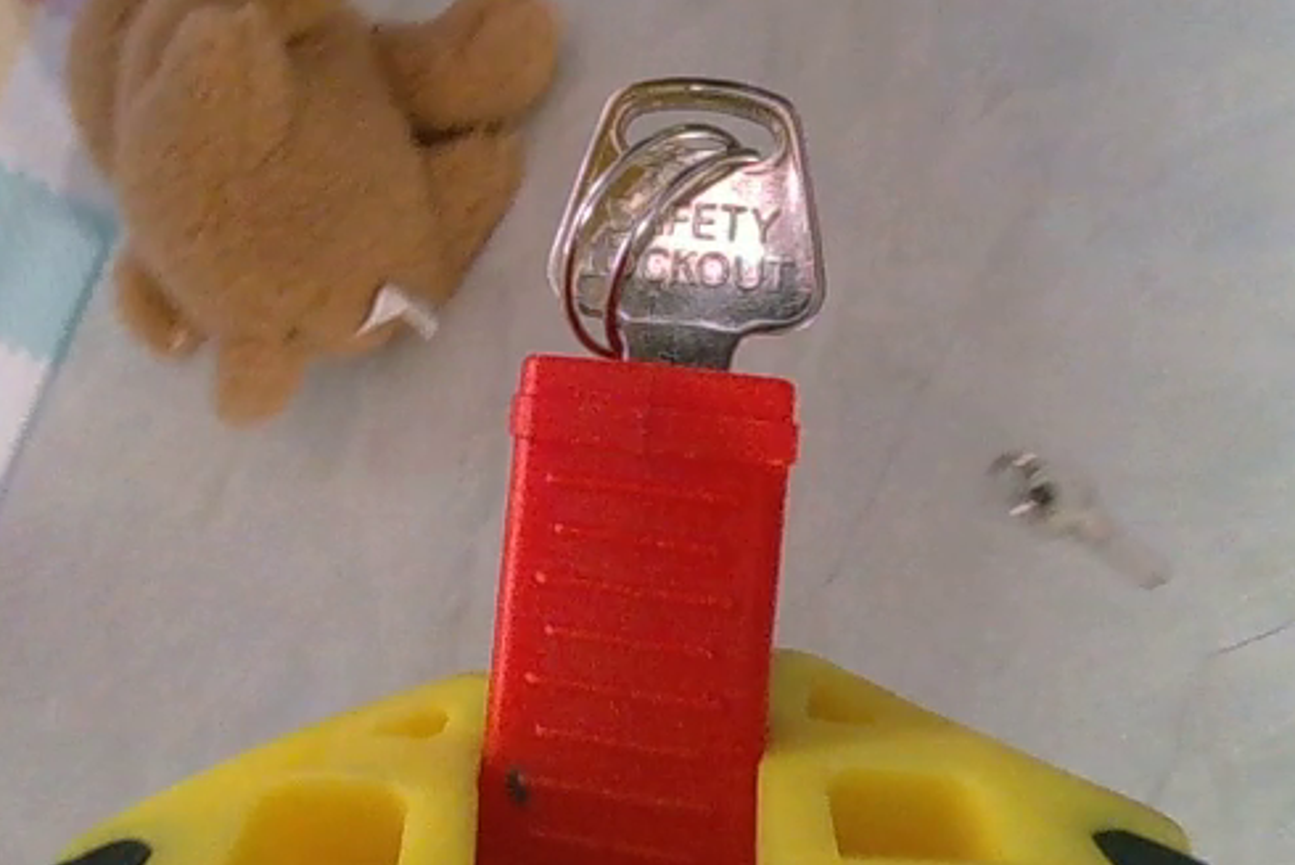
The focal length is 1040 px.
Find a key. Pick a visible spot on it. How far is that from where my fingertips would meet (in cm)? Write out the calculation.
Where the fingertips would meet: pixel (614, 727), depth ≈ 9.3 cm
Key: pixel (688, 239), depth ≈ 8.8 cm
Ahead = object depth - fingertip depth = 8.8 - 9.3 = -0.5 cm
Right of the fingertips ≈ 0.6 cm
Down from the fingertips ≈ -4.3 cm
Straight-line distance = √(ahead² + right² + down²) = √((-0.5)² + 0.6² + (-4.3)²) = 4.4 cm
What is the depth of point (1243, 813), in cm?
19.5
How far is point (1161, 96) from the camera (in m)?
0.257
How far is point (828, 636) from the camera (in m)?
0.255
